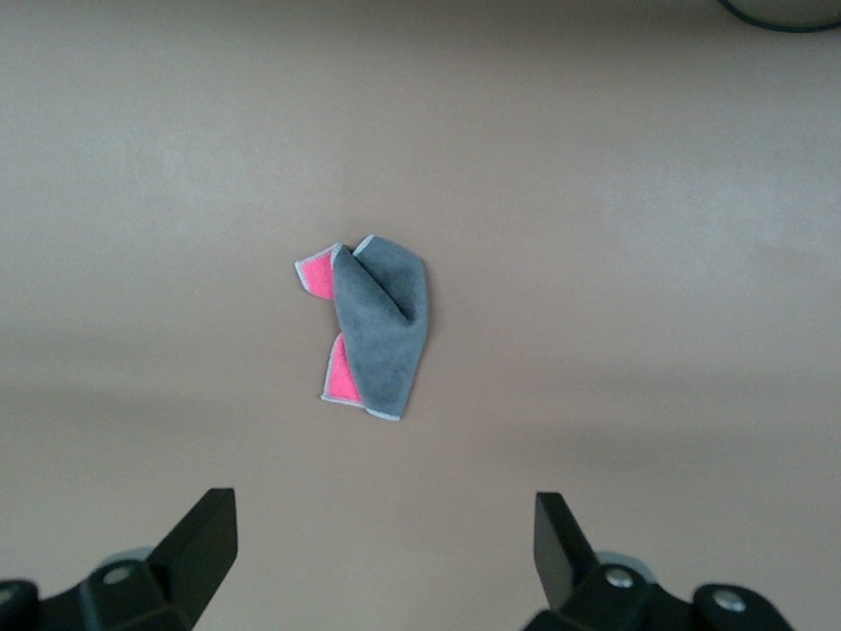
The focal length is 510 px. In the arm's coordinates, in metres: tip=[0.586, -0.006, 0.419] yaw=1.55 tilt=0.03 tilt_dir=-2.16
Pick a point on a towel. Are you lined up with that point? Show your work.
Towel: at (371, 330)
Going straight down, the gripper lands at: (418, 334)
Offset right in the picture ≈ -0.052 m
Offset up in the picture ≈ 0.006 m
Picture right, in the arm's axes = (cos(yaw), sin(yaw)) = (cos(1.55), sin(1.55)) = (0.021, 1.000)
Picture up, in the arm's axes = (-sin(yaw), cos(yaw)) = (-1.000, 0.021)
Move = offset right × picture right + offset up × picture up = -0.052 × (0.021, 1.000) + 0.006 × (-1.000, 0.021) = (-0.007, -0.052) m
Target = tip + move = (0.586, -0.006) + (-0.007, -0.052) = (0.579, -0.058) m
Length of the move = √((-0.007)² + (-0.052)²) = 0.052 m
Lined up (within 0.02 m)? 0.052 ≥ 0.02, so no
